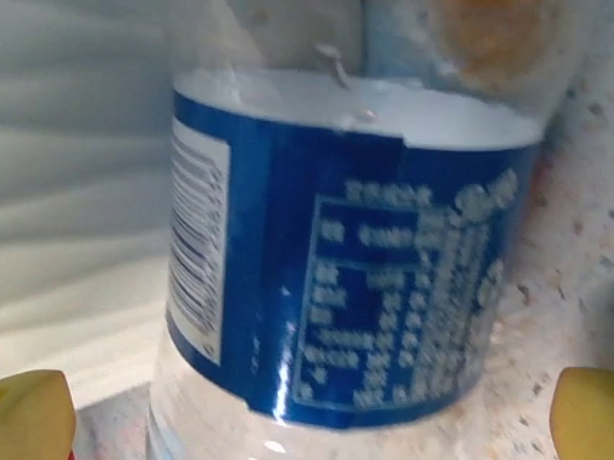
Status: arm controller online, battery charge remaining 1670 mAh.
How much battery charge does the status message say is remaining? The status message says 1670 mAh remains.
Give me the range from the camera to the blue-label bottle at (344, 272). Report lengths in millimetres. Return JSON. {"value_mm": 70}
At what distance from the camera does pixel (199, 230) appear (millimetres)? Return JSON. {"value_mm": 79}
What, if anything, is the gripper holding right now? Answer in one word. Nothing
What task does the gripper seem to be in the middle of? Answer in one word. Grasping
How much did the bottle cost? Can't tell from the photo.
